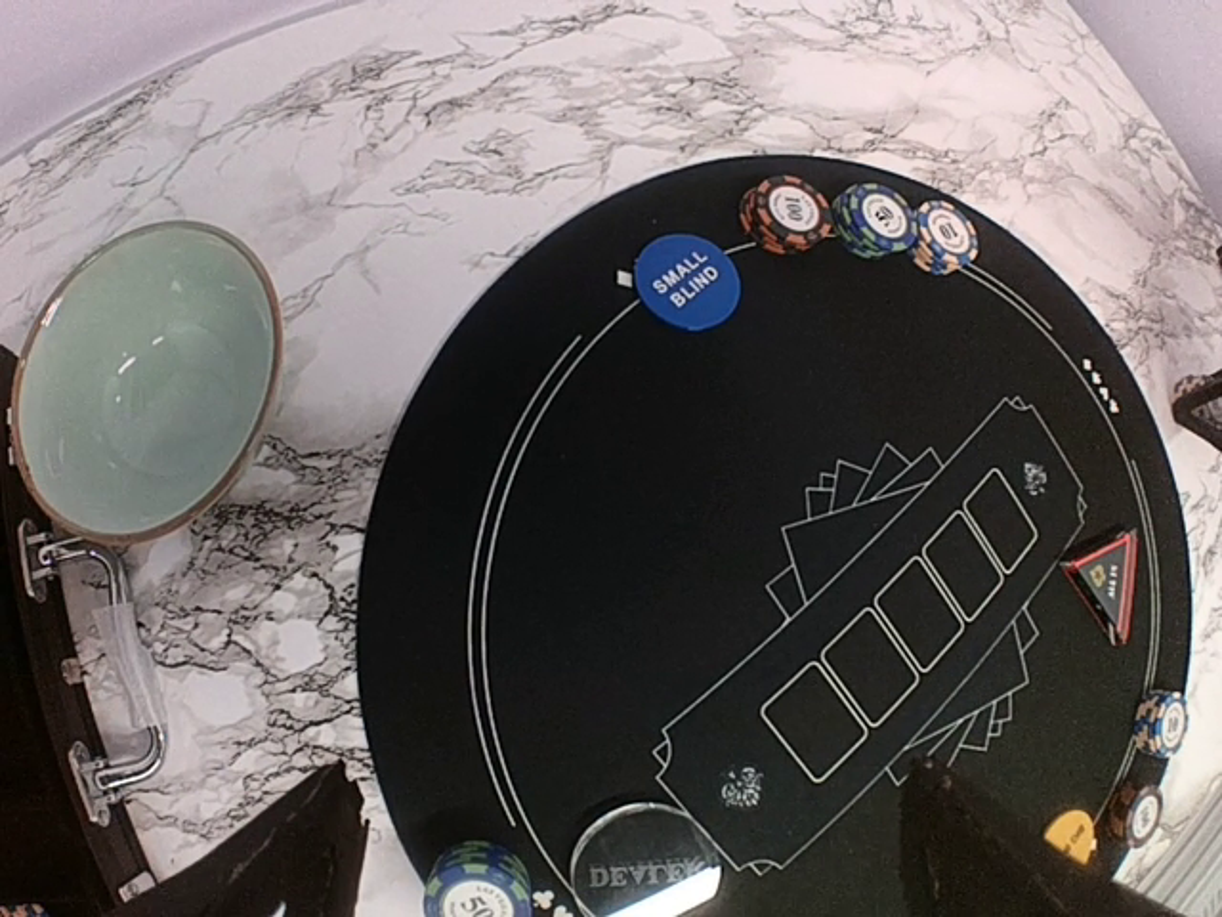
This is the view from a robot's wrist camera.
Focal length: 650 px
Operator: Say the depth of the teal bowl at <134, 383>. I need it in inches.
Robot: 8.1 inches
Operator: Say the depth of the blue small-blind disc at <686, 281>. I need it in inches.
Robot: 11.1 inches
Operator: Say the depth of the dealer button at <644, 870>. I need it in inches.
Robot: 8.8 inches
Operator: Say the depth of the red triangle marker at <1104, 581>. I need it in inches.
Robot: 11.3 inches
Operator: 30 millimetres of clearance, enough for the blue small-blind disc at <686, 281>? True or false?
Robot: false
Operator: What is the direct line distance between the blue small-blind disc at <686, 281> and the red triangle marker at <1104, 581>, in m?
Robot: 0.282 metres
